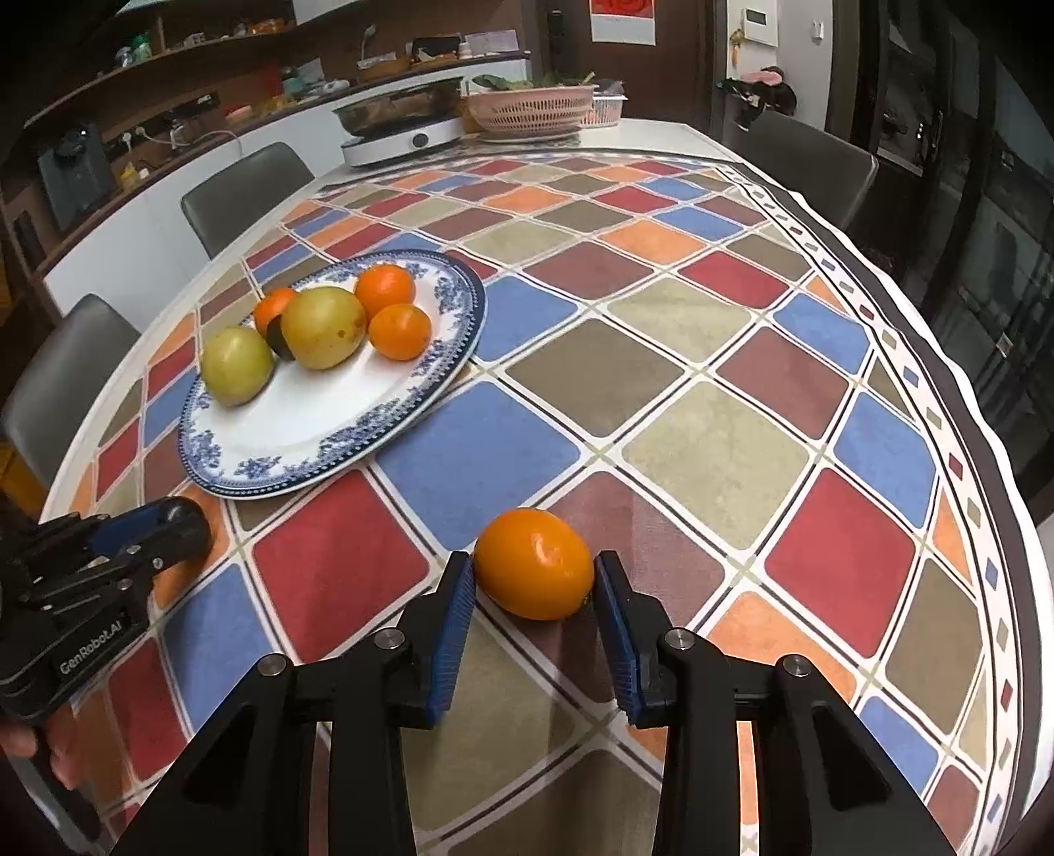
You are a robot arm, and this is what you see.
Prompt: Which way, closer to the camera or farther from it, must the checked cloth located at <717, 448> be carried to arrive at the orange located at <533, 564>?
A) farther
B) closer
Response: B) closer

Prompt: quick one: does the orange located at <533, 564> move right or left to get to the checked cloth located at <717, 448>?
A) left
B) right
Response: B) right

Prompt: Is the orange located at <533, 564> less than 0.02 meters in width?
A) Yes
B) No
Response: B) No

